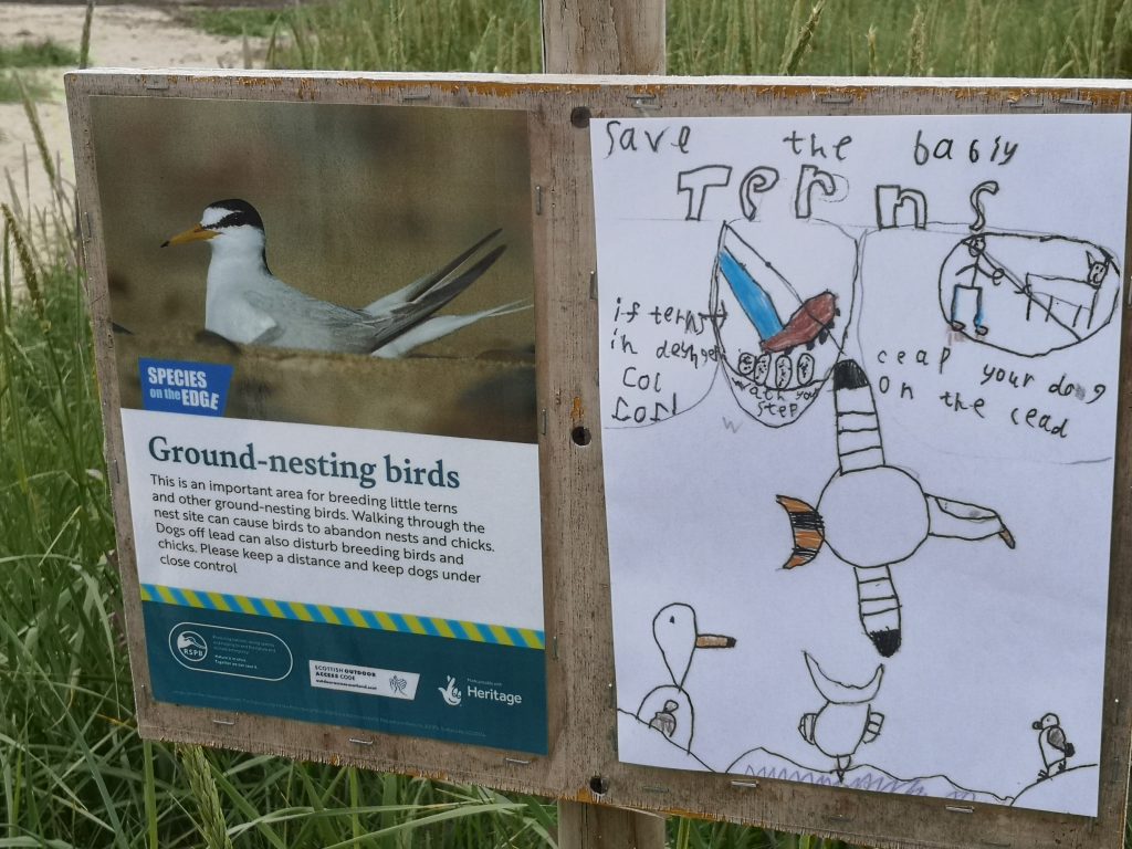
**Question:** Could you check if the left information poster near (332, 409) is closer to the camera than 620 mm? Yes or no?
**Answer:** No.

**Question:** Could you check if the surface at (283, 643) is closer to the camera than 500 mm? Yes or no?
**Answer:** No.

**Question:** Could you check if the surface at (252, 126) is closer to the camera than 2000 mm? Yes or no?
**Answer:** Yes.

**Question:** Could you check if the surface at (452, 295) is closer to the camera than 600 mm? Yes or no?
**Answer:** No.

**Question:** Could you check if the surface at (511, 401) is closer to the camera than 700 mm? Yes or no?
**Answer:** No.

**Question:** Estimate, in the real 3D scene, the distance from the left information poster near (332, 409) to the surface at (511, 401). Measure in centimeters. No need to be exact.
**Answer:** 9 cm.

